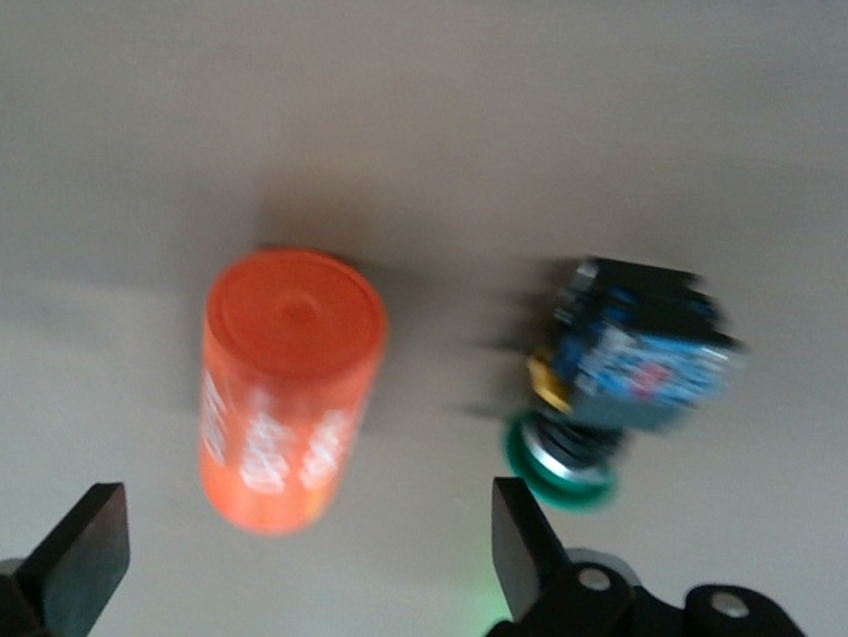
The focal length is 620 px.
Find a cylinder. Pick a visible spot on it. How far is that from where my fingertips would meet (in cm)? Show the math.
Where the fingertips would meet: at (313, 494), depth ≈ 16.4 cm
Cylinder: at (292, 389), depth ≈ 14.6 cm
Ahead = object depth - fingertip depth = 14.6 - 16.4 = -1.8 cm
Right of the fingertips ≈ -0.4 cm
Down from the fingertips ≈ -3.2 cm
Total distance = √(ahead² + right² + down²) = √((-1.8)² + (-0.4)² + (-3.2)²) = 3.7 cm
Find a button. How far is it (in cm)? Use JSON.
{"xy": [620, 383], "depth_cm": 16.3}
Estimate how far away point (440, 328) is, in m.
0.193
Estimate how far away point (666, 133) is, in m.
0.144
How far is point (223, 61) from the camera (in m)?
0.134
